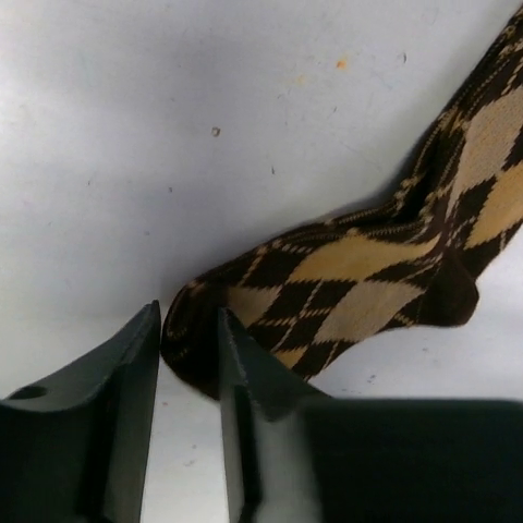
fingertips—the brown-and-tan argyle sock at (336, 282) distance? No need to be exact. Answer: About 0.06 meters
